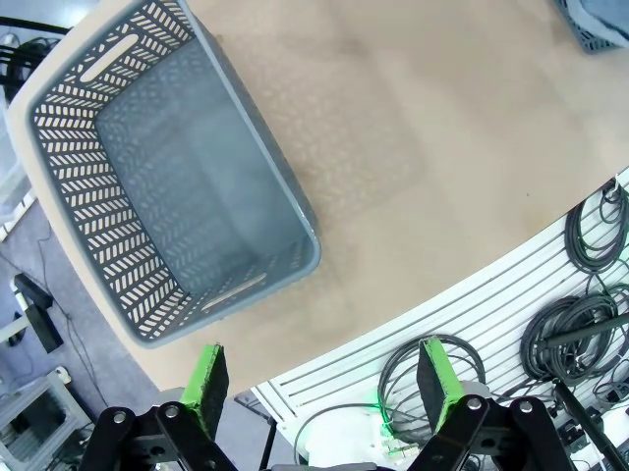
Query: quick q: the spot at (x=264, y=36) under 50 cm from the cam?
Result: yes
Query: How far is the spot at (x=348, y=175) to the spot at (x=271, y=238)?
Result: 11.6 cm
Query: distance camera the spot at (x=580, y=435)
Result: 54.4 cm
